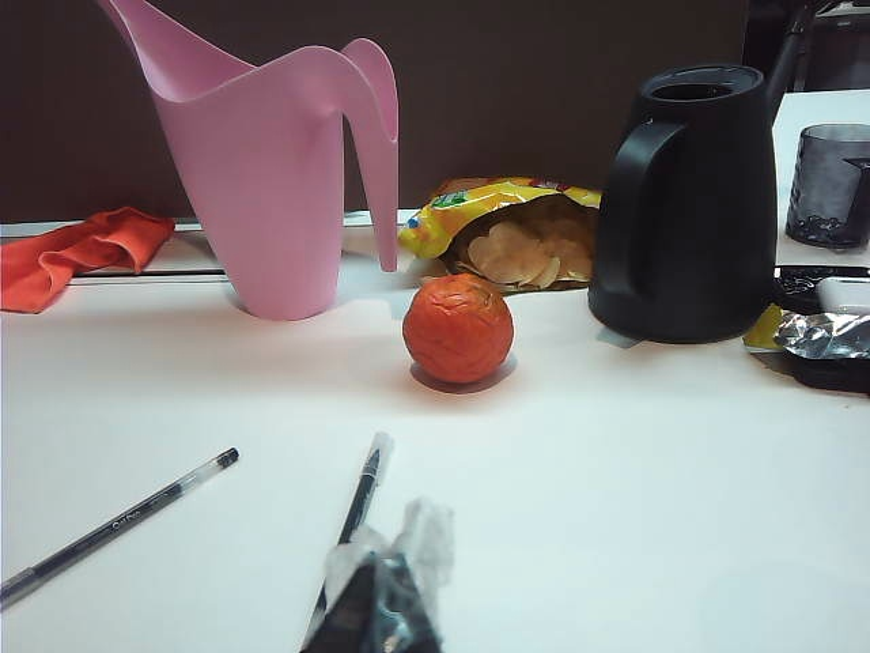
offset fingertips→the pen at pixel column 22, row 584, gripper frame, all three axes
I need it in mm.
195 mm to the left / 179 mm down / 121 mm forward
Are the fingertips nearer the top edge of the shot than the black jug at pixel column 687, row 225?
no
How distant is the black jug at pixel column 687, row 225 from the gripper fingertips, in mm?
376 mm
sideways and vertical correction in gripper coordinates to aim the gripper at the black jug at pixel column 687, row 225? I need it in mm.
165 mm to the right / 78 mm down
